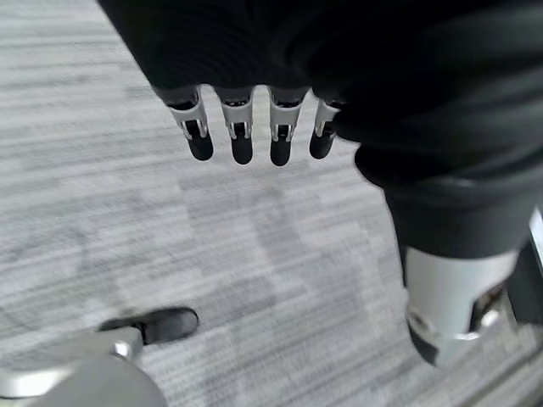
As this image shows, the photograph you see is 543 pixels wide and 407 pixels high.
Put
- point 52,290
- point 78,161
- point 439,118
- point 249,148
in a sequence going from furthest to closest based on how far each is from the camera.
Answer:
point 78,161, point 52,290, point 249,148, point 439,118

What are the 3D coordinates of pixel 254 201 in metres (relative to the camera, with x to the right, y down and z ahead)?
(-0.058, -0.044, 0.675)

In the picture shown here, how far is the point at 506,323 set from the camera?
0.885m

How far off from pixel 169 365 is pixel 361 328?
1.546 feet

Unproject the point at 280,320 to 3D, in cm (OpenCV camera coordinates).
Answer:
(0.6, 24.7, 64.3)

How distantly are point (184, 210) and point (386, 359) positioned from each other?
651 mm

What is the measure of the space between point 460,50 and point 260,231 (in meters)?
0.636

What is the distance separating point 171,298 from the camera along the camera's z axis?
0.579m

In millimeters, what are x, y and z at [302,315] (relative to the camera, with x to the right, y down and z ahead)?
(61, 242, 662)

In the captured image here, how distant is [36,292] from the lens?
0.510 meters

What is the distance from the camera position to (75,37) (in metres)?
0.624

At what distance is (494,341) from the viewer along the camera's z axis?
854 mm

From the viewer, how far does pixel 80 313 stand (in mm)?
526

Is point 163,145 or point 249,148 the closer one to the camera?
point 249,148

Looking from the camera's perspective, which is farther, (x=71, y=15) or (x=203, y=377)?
(x=71, y=15)

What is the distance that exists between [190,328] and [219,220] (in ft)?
0.804

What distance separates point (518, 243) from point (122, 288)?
63.5 centimetres

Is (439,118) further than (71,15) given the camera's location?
No

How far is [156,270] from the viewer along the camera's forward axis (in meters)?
0.579

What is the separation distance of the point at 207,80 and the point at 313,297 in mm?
647

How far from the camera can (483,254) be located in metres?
0.061

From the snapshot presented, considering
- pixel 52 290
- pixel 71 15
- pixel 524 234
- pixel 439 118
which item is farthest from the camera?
pixel 71 15

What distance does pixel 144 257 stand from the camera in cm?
57.7
